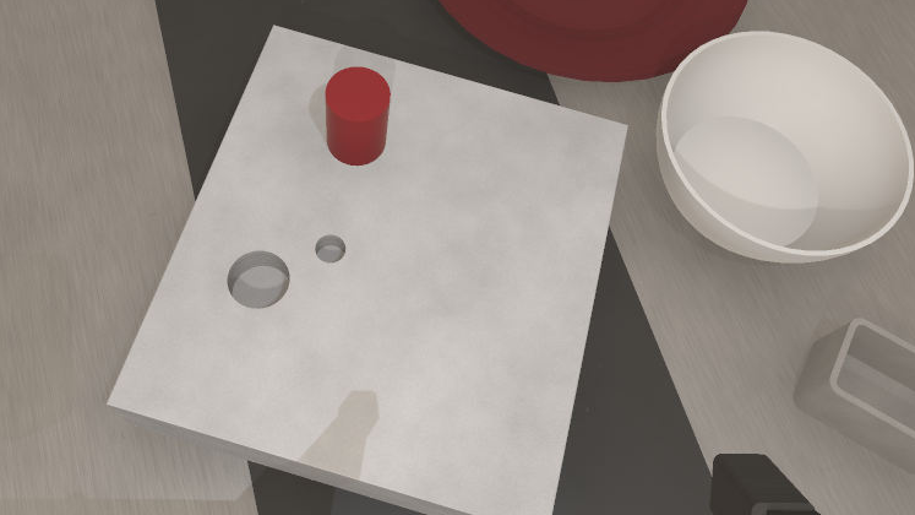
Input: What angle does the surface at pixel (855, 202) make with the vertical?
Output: Around 27°.
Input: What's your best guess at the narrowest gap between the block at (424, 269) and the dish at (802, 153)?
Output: Around 16 mm.
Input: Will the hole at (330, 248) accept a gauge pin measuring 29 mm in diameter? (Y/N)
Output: N.
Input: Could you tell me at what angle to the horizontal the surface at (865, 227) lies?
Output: Around 73°.
